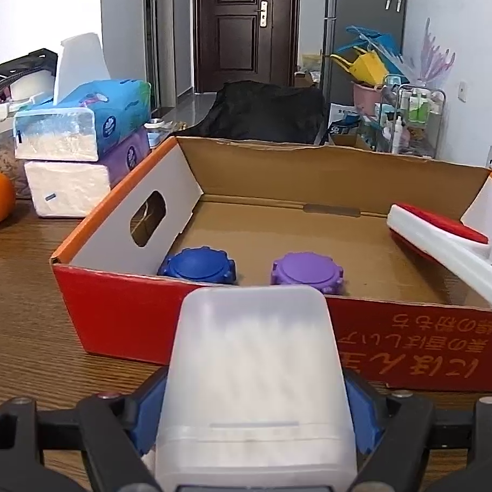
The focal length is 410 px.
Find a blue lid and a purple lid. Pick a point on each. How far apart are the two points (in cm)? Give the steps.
Blue lid: at (203, 264), depth ~ 29.1 cm
Purple lid: at (311, 269), depth ~ 28.9 cm
Difference across the image ~ 7.8 cm
Depth difference = 29.1 - 28.9 = 0.2 cm
Straight-line distance = sqrt(difference across the image**2 + depth difference**2) = sqrt(7.8**2 + 0.2**2) = 7.8 cm
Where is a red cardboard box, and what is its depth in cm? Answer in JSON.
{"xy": [410, 327], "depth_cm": 18.9}
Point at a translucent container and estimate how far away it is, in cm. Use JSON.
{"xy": [266, 430], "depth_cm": 9.5}
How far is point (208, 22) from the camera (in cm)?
386.9
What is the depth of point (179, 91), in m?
3.928
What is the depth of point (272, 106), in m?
1.552
